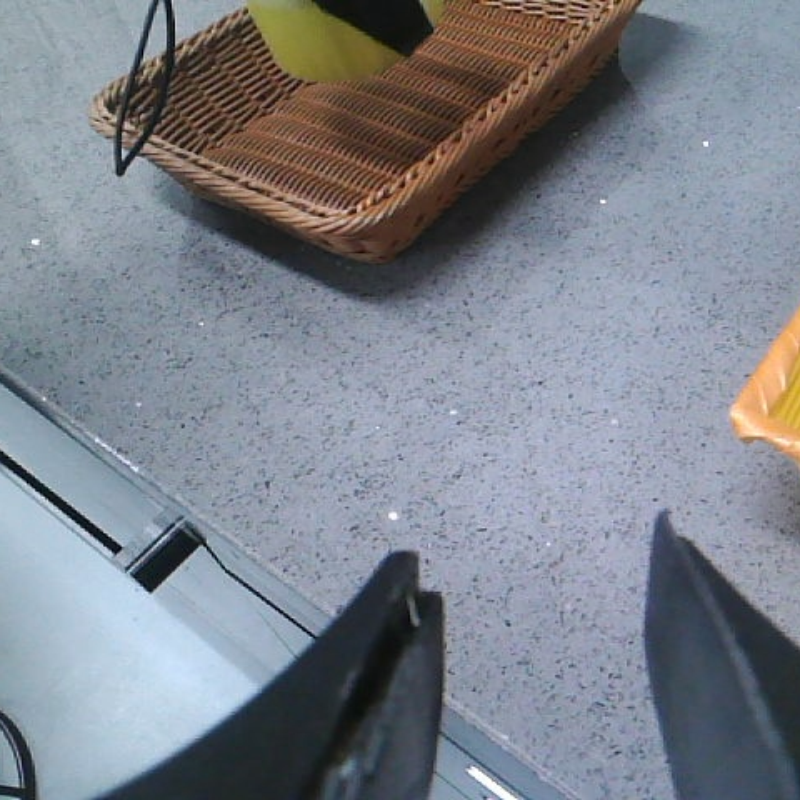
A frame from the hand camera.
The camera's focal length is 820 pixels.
Do I correct left or right to get aligned with the tape at (320, 39)?
Looks like left.

8.4 inches forward along the gripper axis — would that still leave it short of the tape at (320, 39)?
yes

how about the tape at (320, 39), up or down from the gripper's centerline in the gripper cam?
Head up to aim at the tape at (320, 39).

